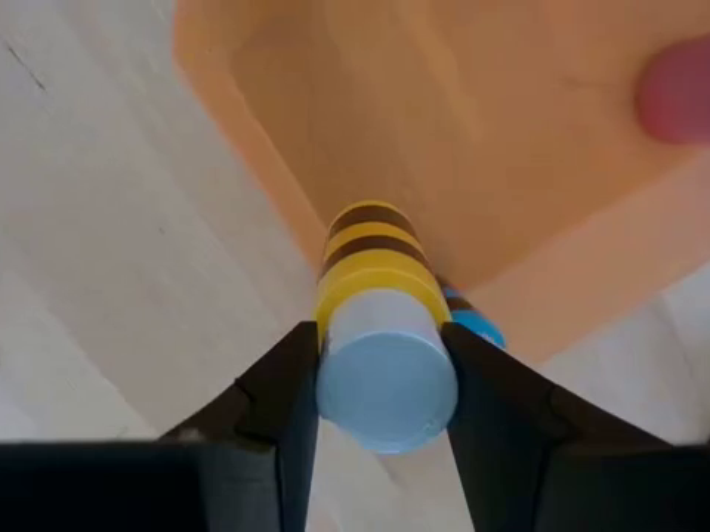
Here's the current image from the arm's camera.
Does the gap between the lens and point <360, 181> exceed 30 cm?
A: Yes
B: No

B

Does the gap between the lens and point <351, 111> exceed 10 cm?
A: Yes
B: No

A

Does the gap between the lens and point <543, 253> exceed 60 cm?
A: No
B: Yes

A

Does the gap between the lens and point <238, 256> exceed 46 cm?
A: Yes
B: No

B

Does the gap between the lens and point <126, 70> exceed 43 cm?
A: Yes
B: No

B

